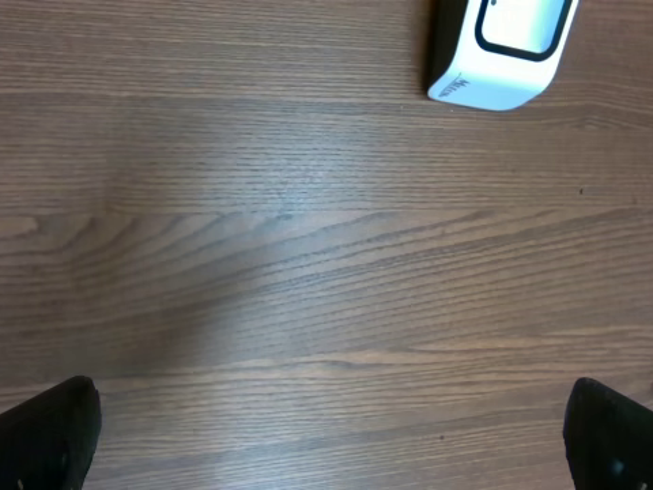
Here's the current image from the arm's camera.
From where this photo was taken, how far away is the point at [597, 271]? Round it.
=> 44cm
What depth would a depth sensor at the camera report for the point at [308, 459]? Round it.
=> 38cm
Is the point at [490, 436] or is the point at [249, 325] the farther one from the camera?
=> the point at [490, 436]
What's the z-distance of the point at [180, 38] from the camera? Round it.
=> 34cm
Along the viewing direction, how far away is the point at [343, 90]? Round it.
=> 37cm
